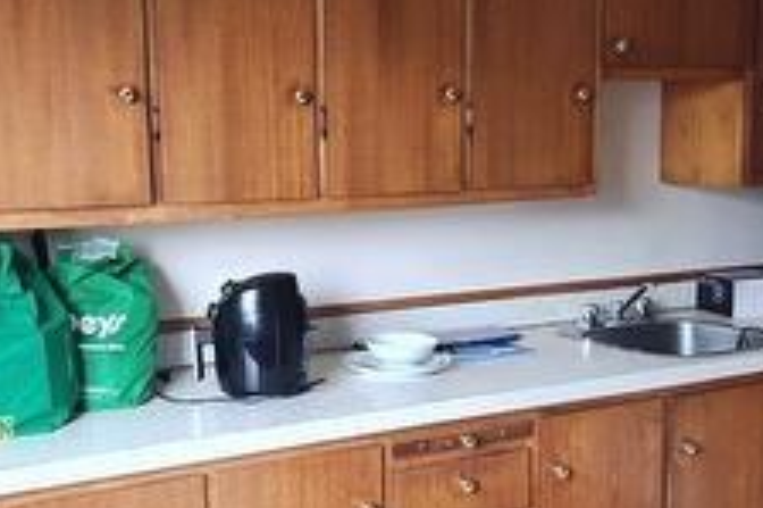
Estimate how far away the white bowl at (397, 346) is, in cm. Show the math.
Opposite edges: (365, 345), (437, 345)
True size ≈ 16.2 cm
Size in pixels = 437 - 365 = 72 px
Focal length ≈ 1060 px
Distance from the camera = focal length · true size / size in pixels = 1060 · 16.2 / 72 = 238.5 cm
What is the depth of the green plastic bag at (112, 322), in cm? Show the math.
Opposite edges: (92, 234), (136, 406)
True size ≈ 35.7 cm
Size in pixels = √((136 - 92)² + (406 - 234)²) = 178 px
Distance from the camera = focal length · true size / size in pixels = 1060 · 35.7 / 178 = 212.6 cm
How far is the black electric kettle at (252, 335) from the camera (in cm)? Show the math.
Opposite edges: (258, 273), (258, 397)
True size ≈ 25.3 cm
Size in pixels = 397 - 273 = 124 px
Distance from the camera = focal length · true size / size in pixels = 1060 · 25.3 / 124 = 216.3 cm
